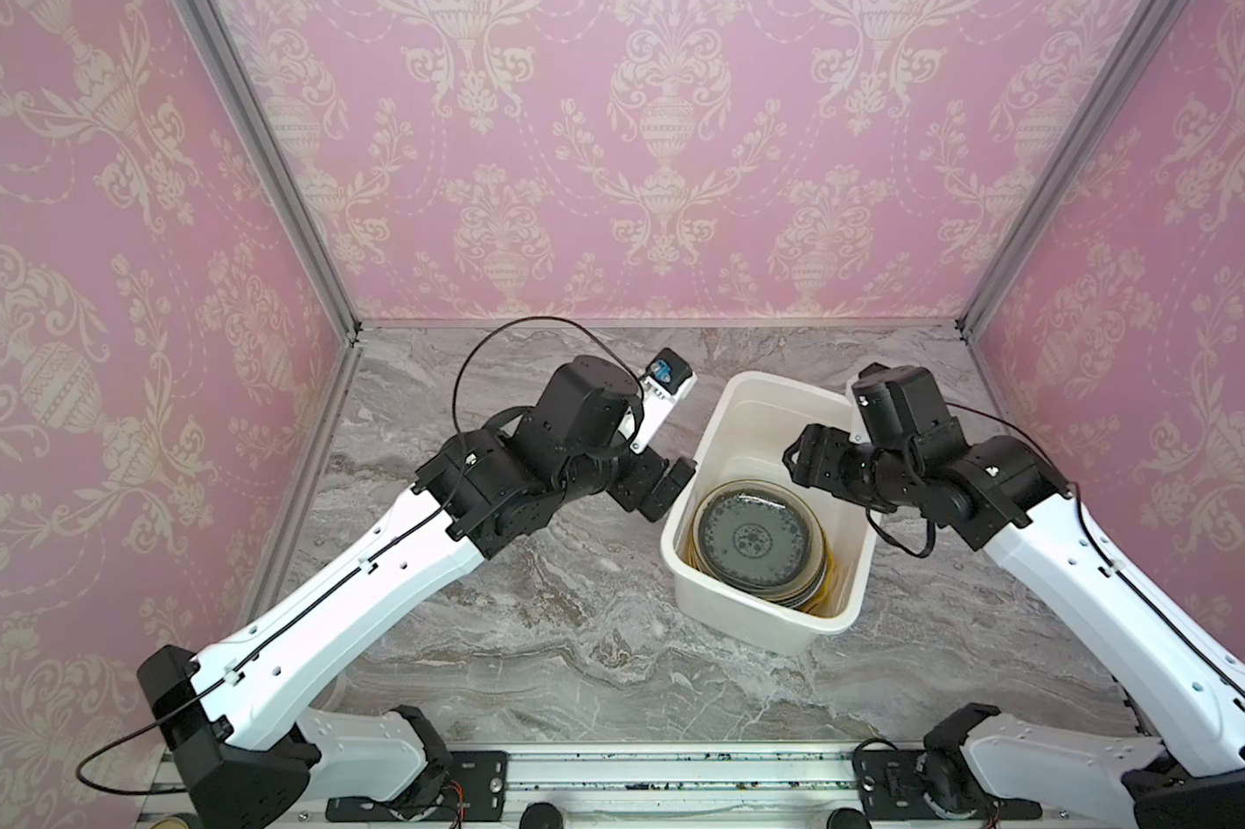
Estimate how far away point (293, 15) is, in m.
0.850
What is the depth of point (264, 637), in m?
0.409
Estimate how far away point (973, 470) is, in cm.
49.8
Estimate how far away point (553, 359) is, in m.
1.189
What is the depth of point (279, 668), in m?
0.400
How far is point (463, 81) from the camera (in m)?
0.915
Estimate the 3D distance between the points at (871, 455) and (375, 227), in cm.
88.7
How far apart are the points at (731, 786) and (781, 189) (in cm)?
85.0
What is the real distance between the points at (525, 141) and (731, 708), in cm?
84.3
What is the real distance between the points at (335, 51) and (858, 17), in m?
0.701
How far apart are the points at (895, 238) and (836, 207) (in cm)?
13.4
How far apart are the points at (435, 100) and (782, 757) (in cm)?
99.3
